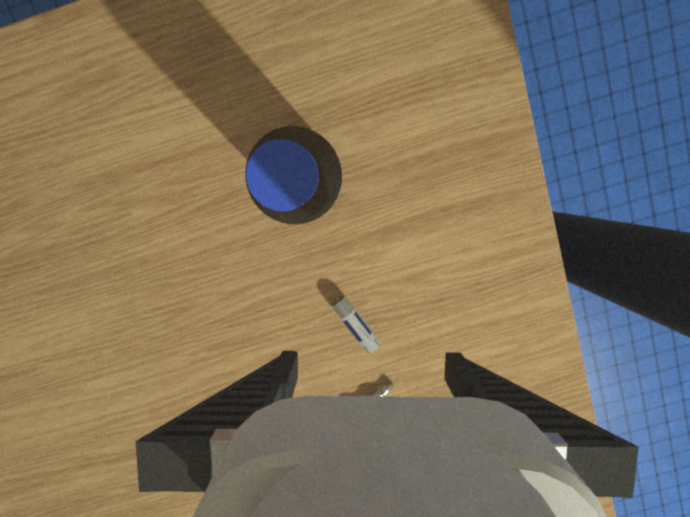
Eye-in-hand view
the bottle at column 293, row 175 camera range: 173 mm.
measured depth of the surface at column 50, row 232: 320 mm.
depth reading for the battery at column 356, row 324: 322 mm.
